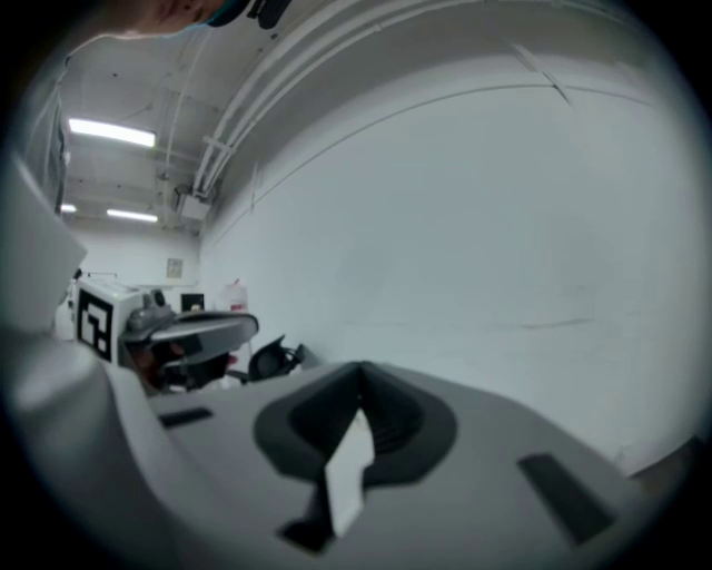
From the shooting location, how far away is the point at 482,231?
485 mm

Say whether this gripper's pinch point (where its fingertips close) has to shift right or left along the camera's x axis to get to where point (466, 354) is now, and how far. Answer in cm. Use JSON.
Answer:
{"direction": "right", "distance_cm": 38.0}

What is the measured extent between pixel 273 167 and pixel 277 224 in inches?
26.82

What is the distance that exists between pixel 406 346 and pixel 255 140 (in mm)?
2961

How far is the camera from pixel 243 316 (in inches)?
5.36

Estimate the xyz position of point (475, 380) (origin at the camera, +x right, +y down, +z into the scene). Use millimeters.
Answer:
(410, 361, 470)

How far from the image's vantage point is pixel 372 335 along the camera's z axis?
70.3cm

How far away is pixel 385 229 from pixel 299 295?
0.624 meters

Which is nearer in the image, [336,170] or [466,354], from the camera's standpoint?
[466,354]

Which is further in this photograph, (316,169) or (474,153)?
(316,169)

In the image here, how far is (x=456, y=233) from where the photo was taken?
0.532m

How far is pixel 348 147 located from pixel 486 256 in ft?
2.901

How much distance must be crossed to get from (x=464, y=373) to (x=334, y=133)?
4.720ft

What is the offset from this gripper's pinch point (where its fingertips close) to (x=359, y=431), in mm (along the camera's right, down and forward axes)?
(7, 423, 309)

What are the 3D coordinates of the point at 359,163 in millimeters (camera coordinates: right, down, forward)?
(-1, -591, 758)

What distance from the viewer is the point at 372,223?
0.716 meters

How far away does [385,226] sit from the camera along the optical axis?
68.2 centimetres

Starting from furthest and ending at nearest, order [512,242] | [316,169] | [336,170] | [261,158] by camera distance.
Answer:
1. [261,158]
2. [316,169]
3. [336,170]
4. [512,242]

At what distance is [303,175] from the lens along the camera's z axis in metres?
1.004

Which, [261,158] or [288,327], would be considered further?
[261,158]

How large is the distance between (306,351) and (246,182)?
2.073 metres

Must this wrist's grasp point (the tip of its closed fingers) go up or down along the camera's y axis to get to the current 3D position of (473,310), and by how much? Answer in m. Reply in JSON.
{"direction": "down", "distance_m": 0.053}

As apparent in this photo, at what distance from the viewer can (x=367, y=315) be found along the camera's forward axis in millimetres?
717

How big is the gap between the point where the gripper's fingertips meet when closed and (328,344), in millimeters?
800

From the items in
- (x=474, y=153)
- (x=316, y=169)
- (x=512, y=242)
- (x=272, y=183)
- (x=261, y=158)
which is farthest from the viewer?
(x=261, y=158)

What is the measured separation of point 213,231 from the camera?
2.557 meters

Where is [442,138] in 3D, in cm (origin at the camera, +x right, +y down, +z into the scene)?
(34.6, -58.9, 53.9)
